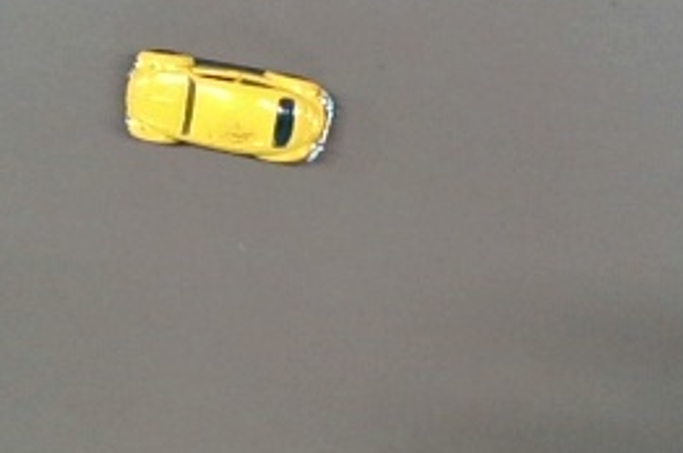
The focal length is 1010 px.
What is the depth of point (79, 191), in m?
0.563
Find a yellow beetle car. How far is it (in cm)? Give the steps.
Pixel: (183, 100)
Endpoints: (126, 90), (329, 124)
Apparent size = √((329 - 126)² + (124 - 90)²) = 206 px
True size ≈ 10.7 cm
Depth = focal length × true size / apparent size = 1010 × 10.7 / 206 = 52.5 cm
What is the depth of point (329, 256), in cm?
56.5
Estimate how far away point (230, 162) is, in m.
0.558
